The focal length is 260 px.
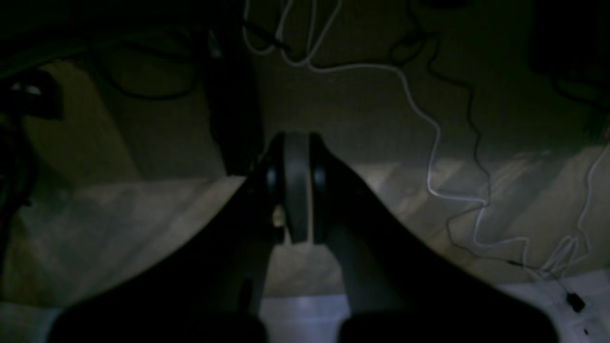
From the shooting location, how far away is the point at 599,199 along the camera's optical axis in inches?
21.20

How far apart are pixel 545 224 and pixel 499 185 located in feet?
0.590

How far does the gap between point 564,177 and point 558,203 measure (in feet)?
0.207

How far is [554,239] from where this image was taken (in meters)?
0.584

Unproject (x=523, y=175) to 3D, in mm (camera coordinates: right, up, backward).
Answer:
(416, -7, -494)

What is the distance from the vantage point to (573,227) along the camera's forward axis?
57.0cm

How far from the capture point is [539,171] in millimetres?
492

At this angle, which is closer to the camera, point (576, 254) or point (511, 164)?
point (511, 164)

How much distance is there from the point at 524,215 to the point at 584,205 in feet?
0.433

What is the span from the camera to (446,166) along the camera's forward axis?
47.0 cm

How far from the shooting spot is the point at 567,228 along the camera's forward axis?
0.572 m

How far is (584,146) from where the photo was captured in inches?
18.59

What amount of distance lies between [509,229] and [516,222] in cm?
2.2

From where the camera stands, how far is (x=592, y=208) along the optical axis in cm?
54.9

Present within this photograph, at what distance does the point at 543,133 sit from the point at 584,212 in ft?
0.839

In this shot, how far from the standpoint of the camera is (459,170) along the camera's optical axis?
477mm

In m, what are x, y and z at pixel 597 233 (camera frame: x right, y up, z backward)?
(0.670, -0.142, -0.587)

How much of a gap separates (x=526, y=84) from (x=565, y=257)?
19.17 inches

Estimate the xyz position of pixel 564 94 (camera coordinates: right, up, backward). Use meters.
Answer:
(0.423, 0.127, -0.421)
